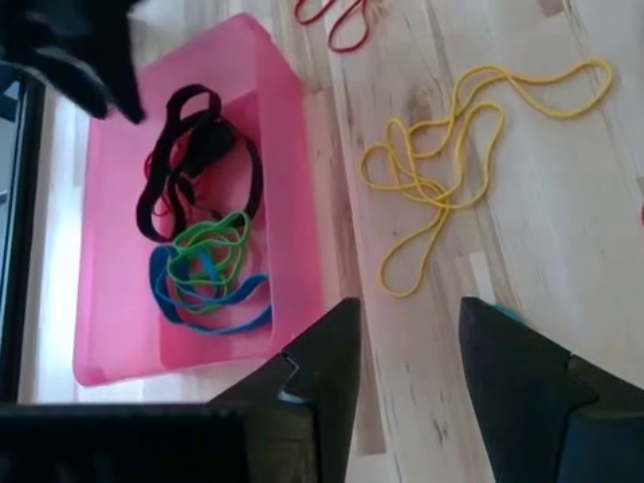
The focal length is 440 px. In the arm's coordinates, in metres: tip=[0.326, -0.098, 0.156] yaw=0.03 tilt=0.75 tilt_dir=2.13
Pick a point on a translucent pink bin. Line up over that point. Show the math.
Translucent pink bin: pixel (129, 344)
Going straight down, the gripper lands at: (519, 348)
Offset right in the image ≈ -0.315 m
Offset up in the image ≈ 0.008 m
Image right, in the arm's axes = (cos(yaw), sin(yaw)) = (cos(0.03), sin(0.03)) = (1.000, 0.030)
Image up, in the arm's axes = (-sin(yaw), cos(yaw)) = (-0.030, 1.000)
Move = offset right × image right + offset up × image up = -0.315 × (1.000, 0.030) + 0.008 × (-0.030, 1.000) = (-0.315, -0.001) m
Goal = tip + move = (0.326, -0.098) + (-0.315, -0.001) = (0.011, -0.099) m
Length of the move = √((-0.315)² + (-0.001)²) = 0.315 m
Lined up before moving (within 0.02 m)? 0.315 ≥ 0.02, so no
